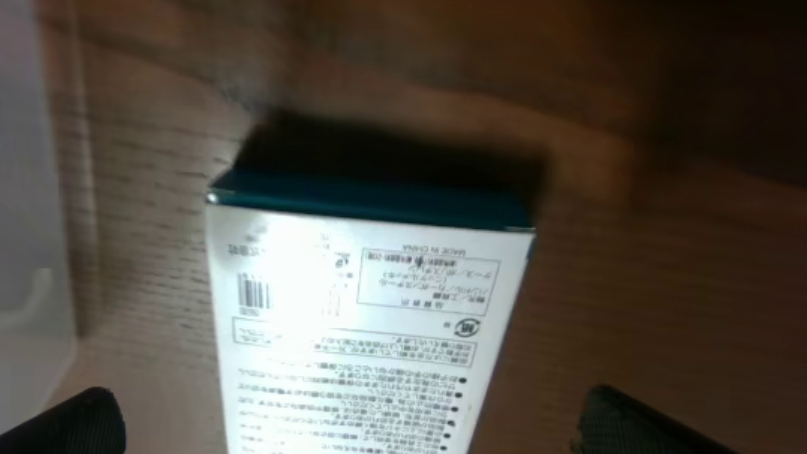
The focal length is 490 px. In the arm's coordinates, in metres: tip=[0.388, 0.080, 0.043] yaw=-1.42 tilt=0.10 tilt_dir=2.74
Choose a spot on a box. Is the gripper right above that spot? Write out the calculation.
Box: at (367, 270)
Going straight down, the gripper lands at: (348, 320)
Gap right in the image ≈ 0.004 m
Gap up in the image ≈ 0.016 m
Image right, in the arm's axes = (cos(yaw), sin(yaw)) = (cos(-1.42), sin(-1.42)) = (0.150, -0.989)
Image up, in the arm's axes = (-sin(yaw), cos(yaw)) = (0.989, 0.150)
Move = gap right · image right + gap up · image up = 0.004 · (0.150, -0.989) + 0.016 · (0.989, 0.150) = (0.016, -0.002) m
New position = tip + move = (0.388, 0.080) + (0.016, -0.002) = (0.404, 0.078) m
Length of the move = √(0.016² + (-0.002)²) = 0.016 m
Lined up (within 0.02 m)? 0.016 < 0.02, so yes
